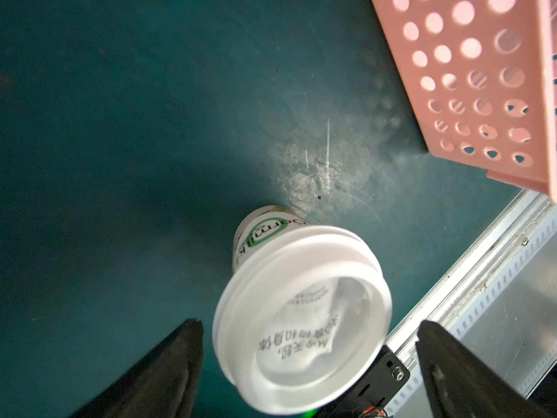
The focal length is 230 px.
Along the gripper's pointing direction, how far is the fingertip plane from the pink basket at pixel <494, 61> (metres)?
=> The pink basket at pixel <494, 61>: 0.051 metres.
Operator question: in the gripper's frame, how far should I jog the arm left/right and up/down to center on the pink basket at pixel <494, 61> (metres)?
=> The gripper should go 0.078 metres right and 0.093 metres up.
